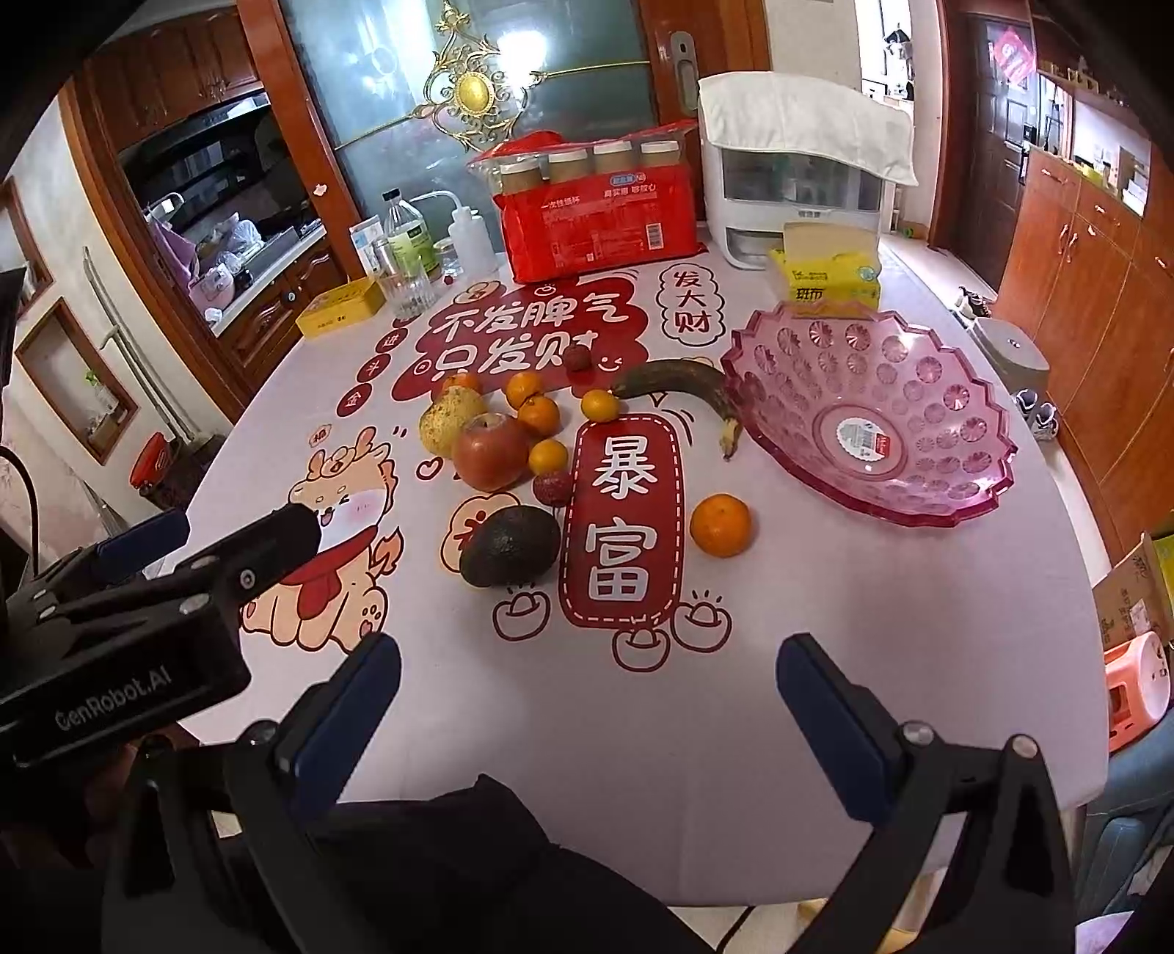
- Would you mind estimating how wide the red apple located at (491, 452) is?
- 0.065 m
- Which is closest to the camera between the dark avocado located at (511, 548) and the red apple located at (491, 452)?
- the dark avocado
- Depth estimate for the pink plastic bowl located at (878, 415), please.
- 0.368 m
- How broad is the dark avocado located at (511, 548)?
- 0.072 m
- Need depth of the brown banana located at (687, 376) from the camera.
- 0.407 m
